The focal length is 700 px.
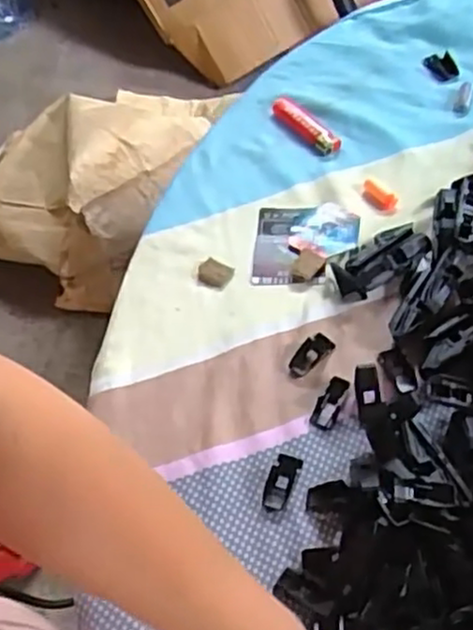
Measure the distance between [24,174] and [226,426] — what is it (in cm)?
128.4

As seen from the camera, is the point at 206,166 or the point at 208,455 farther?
the point at 206,166

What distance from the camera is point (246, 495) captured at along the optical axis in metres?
0.490

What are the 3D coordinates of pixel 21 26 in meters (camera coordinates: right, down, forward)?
(-0.644, -0.869, 2.275)

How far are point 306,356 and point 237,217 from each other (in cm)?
16.1

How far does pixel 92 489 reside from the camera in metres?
0.326

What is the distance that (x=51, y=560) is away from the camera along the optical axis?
329 mm

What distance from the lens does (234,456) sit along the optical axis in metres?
0.503

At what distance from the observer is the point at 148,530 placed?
0.334m

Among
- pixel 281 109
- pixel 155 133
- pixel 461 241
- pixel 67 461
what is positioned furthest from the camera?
pixel 155 133

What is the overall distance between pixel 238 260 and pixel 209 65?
1.688 metres

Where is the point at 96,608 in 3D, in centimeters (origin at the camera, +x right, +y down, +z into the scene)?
(-9.0, 19.1, 45.9)

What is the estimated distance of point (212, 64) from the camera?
2.132 metres

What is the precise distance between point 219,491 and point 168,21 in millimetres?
1901

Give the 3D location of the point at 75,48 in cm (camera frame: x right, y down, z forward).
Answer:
(-47.9, -80.2, 224.6)

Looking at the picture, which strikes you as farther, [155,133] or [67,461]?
[155,133]

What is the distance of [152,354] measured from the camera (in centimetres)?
56.1

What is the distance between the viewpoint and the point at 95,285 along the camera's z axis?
1.550 m

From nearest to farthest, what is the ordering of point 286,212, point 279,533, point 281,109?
point 279,533 < point 286,212 < point 281,109

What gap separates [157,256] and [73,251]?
1.014 m

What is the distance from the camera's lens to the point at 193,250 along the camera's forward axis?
24.54 inches

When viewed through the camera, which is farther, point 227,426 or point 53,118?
point 53,118

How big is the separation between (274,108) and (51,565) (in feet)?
1.671
